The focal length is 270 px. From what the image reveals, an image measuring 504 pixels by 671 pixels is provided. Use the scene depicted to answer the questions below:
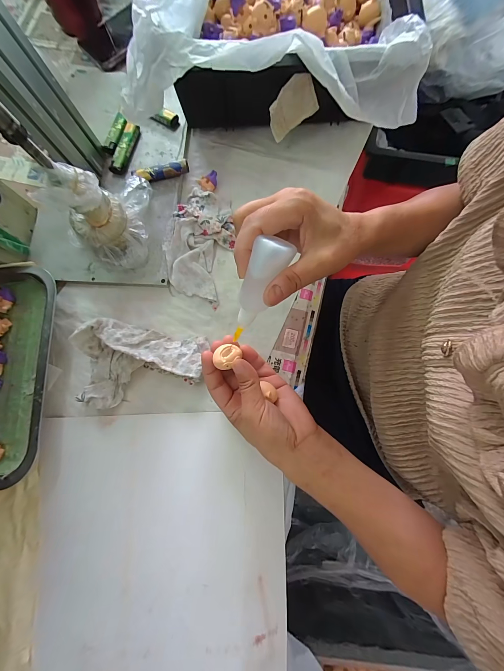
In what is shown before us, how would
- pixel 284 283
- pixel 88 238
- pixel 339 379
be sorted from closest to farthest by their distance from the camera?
pixel 284 283 → pixel 88 238 → pixel 339 379

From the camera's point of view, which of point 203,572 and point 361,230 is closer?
point 361,230

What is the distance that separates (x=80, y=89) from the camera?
1.385 feet

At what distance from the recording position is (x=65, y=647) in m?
0.277

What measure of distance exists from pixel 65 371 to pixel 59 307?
0.088 meters

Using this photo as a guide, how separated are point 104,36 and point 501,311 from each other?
72.3 centimetres

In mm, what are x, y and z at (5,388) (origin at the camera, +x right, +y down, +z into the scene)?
(-305, 66, 329)

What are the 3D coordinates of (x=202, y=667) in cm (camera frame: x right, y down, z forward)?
(-5.0, 33.1, 26.5)

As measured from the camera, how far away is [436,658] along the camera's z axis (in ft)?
1.408

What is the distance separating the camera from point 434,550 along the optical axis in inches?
9.71

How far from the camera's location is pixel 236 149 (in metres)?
0.391

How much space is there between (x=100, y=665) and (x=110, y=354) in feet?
1.052

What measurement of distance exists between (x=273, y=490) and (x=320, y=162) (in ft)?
1.441

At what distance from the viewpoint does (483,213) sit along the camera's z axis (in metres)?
0.233

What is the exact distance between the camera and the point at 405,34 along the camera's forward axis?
0.966 ft

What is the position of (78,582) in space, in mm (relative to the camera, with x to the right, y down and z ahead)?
(-191, 272, 292)

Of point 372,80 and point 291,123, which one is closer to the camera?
point 372,80

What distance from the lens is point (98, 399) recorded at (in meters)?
0.318

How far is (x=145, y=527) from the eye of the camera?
11.84 inches

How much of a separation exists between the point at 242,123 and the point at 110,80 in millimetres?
227

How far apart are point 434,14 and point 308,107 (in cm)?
41.4

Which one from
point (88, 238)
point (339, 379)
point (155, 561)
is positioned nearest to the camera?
point (155, 561)

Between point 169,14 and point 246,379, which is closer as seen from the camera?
point 246,379
